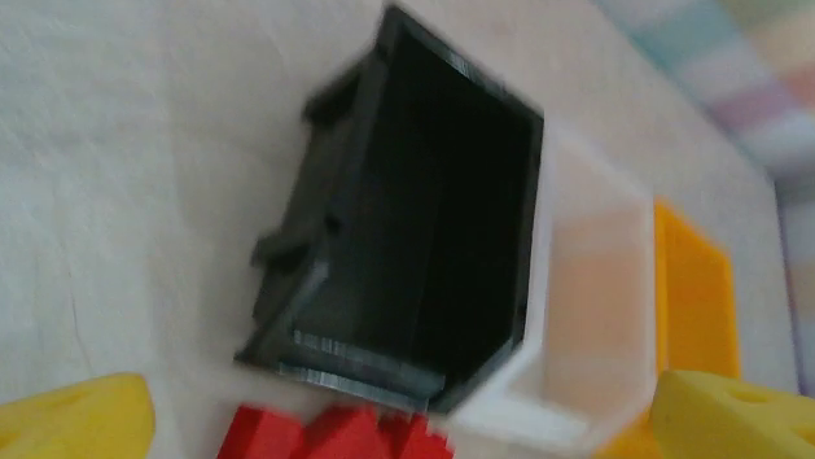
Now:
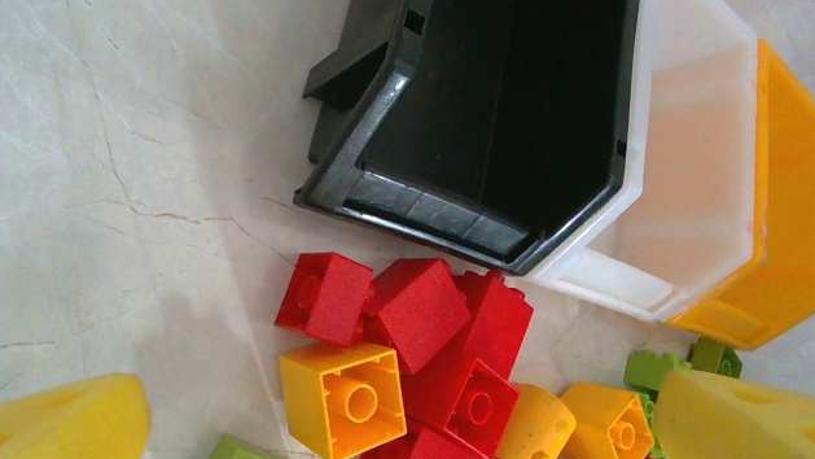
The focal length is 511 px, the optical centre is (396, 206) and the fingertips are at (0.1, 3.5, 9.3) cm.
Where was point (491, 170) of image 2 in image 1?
[421, 317]
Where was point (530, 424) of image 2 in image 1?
out of view
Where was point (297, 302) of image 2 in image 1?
[231, 454]
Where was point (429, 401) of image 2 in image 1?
out of view
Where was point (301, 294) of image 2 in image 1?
[236, 445]
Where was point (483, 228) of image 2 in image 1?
[406, 379]
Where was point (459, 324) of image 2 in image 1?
out of view
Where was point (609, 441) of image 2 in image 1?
out of view
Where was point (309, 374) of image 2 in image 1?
out of view
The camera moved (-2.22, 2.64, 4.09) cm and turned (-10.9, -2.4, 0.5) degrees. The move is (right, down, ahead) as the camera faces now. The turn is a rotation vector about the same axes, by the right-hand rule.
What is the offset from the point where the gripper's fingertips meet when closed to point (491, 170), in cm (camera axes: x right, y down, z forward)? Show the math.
Match in image 1: (421, 317)
Lens distortion: small
With the camera's turn undone = (421, 317) rotated by (10.9, 2.4, -0.5) degrees = (442, 218)
Parallax in x = 442 - 491 = -49 px
Pixels from centre = 442 - 396 = 46 px
Depth = (focal length × move right - pixels from centre × move ahead) / parallax = (511 × (-2.22) - 46 × 4.09) / (-49) = (-1134.42 - 188.14) / (-49) = -1322.56 / (-49) = 27.0 cm
Right of the camera = (x - centre x) × depth / focal length = (491 - 396) × 27.0 / 511 = 5.0 cm
Down from the camera = (y - centre y) × depth / focal length = (170 - 206) × 27.0 / 511 = -1.9 cm
From the fingertips = (right, down, depth) - fingertips = (5.0, -1.9, 27.0) - (0.1, 3.5, 9.3) = (4.9, -5.4, 17.7) cm
Would the fingertips close on that exact spot? no
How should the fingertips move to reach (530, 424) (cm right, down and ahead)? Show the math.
Match in image 1: out of view, so can't triangulate
Depth ≈ 24.9 cm
Right of the camera = (x - centre x) × depth / focal length = (530 - 396) × 24.9 / 511 = 6.5 cm
Down from the camera = (y - centre y) × depth / focal length = (424 - 206) × 24.9 / 511 = 10.6 cm
From the fingertips = (right, down, depth) - fingertips = (6.5, 10.6, 24.9) - (0.1, 3.5, 9.3) = (6.4, 7.1, 15.6) cm
Would the fingertips close on that exact spot? no
